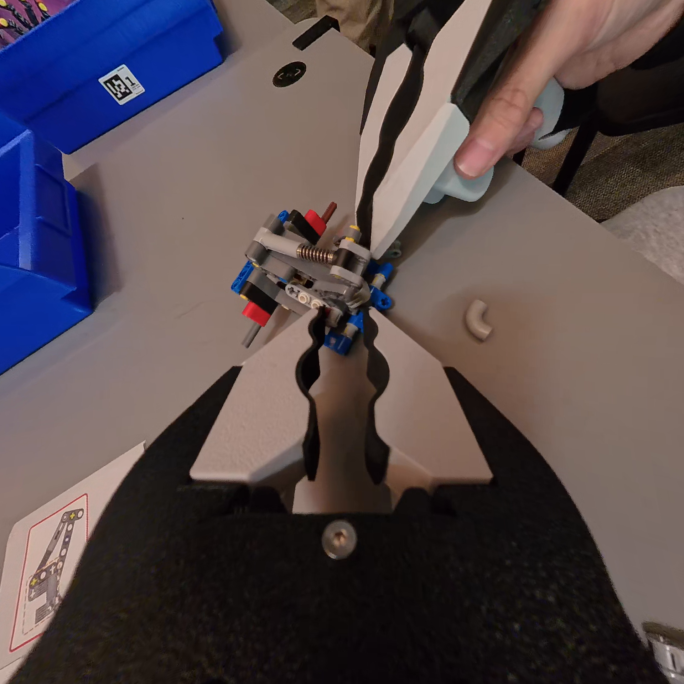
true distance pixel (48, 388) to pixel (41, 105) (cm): 39
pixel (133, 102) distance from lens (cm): 39
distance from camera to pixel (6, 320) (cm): 20
